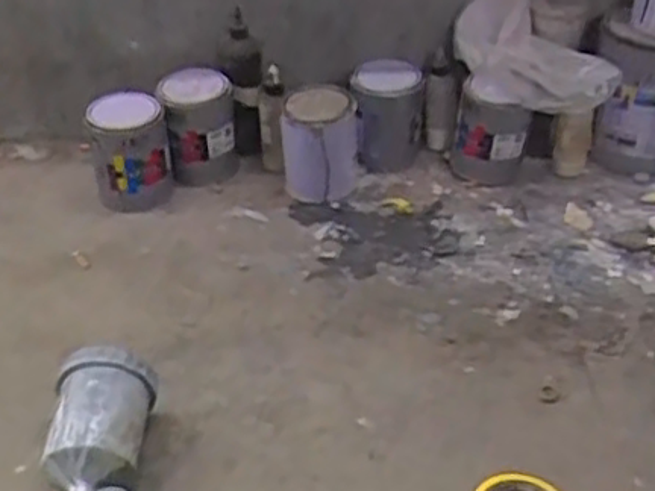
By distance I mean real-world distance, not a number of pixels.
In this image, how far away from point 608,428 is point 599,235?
0.338m

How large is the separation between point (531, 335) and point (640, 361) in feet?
0.412

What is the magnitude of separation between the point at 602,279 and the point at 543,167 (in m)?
0.267

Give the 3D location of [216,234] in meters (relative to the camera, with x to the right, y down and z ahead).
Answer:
(-0.148, -0.015, 1.184)

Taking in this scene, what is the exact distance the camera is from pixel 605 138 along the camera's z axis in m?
1.286

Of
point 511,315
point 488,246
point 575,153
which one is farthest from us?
point 575,153

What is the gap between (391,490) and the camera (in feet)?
2.803

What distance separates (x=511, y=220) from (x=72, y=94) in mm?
691

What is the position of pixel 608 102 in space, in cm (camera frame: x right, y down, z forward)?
(38.8, -19.8, 121.5)

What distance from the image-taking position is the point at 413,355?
1.002 m

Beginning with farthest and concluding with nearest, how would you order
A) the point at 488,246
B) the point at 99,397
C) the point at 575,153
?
the point at 575,153, the point at 488,246, the point at 99,397

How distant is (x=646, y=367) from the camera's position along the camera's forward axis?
981mm

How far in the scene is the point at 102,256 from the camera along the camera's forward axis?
1143mm

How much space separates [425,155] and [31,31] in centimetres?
60.2

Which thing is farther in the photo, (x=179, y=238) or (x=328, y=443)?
(x=179, y=238)

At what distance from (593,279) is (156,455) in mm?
574

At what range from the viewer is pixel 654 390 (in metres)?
0.959

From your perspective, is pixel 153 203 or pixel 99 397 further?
pixel 153 203

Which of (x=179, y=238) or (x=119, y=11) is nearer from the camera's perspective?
(x=179, y=238)

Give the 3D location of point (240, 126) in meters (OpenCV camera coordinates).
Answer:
(-0.128, -0.175, 1.311)

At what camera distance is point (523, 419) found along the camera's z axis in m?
0.932

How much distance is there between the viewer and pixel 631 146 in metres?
1.288

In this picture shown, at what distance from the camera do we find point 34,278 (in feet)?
3.533
